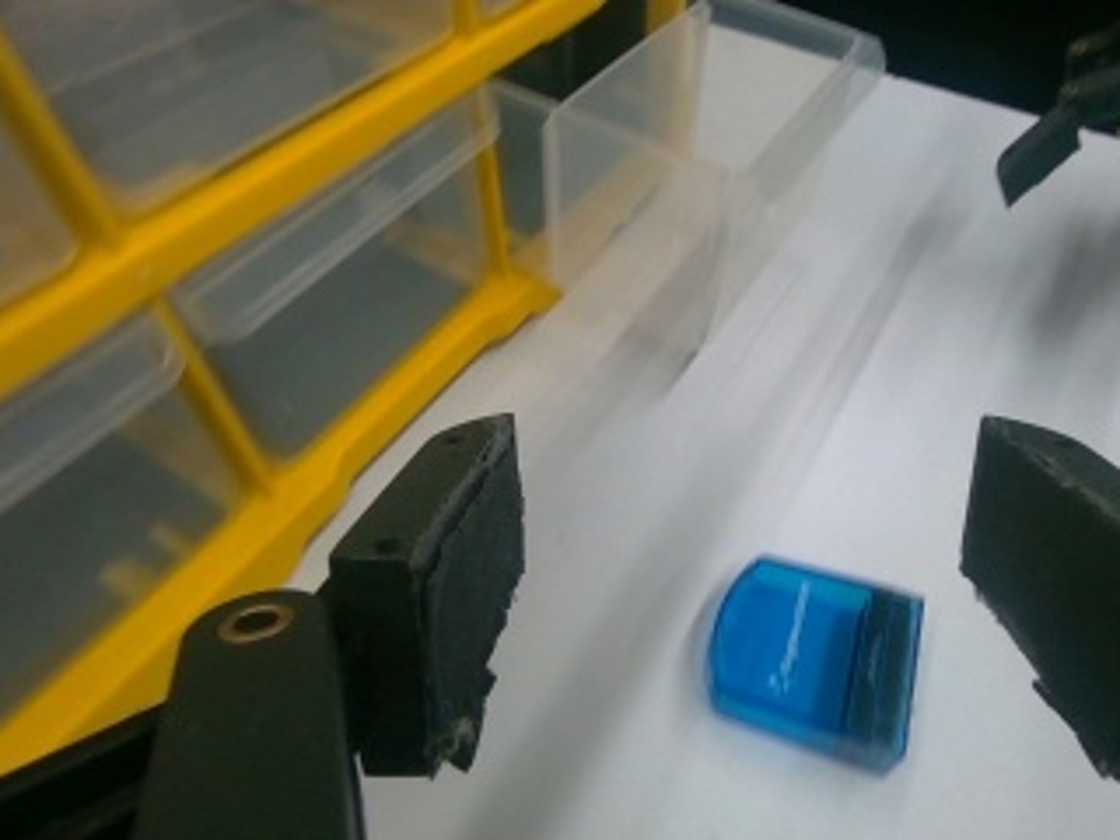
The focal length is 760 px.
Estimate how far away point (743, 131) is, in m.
0.357
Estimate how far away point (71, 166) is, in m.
0.150
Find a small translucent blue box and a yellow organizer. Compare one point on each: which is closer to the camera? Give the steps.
Small translucent blue box: pixel (817, 638), depth ≈ 22.7 cm
Yellow organizer: pixel (103, 362), depth ≈ 16.6 cm
Compare the depths: 16.6 < 22.7
Answer: yellow organizer
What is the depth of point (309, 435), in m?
0.248
